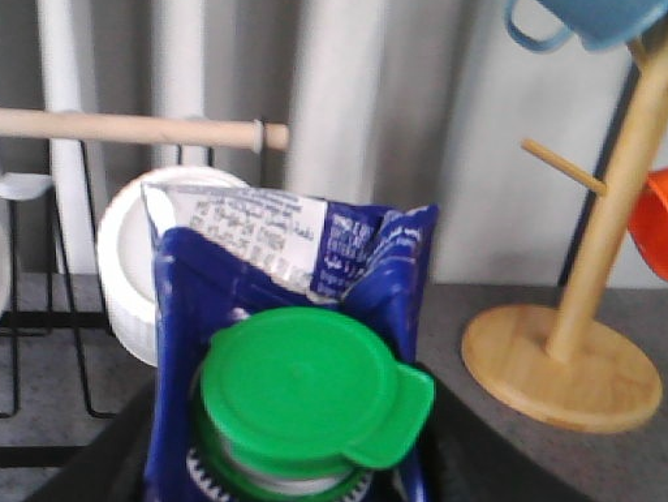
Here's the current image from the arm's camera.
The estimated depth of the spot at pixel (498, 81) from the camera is 48.0 cm.
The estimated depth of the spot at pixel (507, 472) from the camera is 8.1 cm.
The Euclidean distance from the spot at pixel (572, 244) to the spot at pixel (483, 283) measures 7.8 cm.
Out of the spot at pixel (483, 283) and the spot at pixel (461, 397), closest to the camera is the spot at pixel (461, 397).
